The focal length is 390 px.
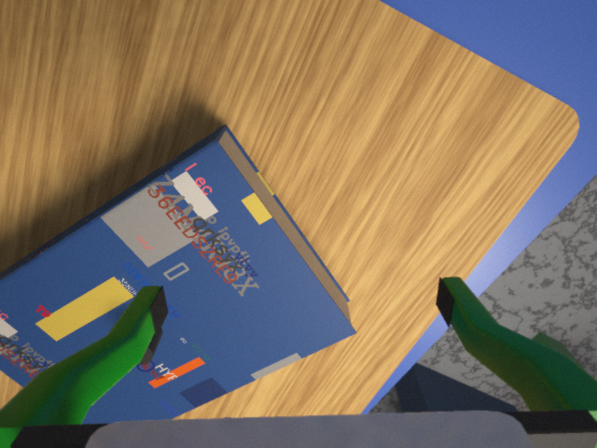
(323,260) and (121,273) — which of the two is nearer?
(121,273)

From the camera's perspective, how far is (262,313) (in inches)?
10.06

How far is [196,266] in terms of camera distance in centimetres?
23.8

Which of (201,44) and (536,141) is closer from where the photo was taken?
(201,44)

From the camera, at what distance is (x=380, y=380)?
335 millimetres

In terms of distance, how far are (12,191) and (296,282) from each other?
0.190 metres

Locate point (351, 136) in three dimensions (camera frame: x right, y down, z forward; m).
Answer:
(0.032, -0.053, 0.239)

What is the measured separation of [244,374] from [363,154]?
174 millimetres

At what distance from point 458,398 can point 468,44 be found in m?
1.601

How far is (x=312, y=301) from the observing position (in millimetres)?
252

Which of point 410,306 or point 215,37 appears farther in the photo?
point 410,306

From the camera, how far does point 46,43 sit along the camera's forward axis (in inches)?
8.39

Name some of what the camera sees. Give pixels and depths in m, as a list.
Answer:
- book (204, 273): 0.241 m

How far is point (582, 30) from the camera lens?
8.46 inches

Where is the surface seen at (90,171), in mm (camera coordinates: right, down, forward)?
(-130, -33, 246)

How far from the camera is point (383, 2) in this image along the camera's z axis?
0.680ft

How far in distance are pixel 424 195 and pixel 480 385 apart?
1686 mm

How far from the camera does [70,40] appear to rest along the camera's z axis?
0.213 metres
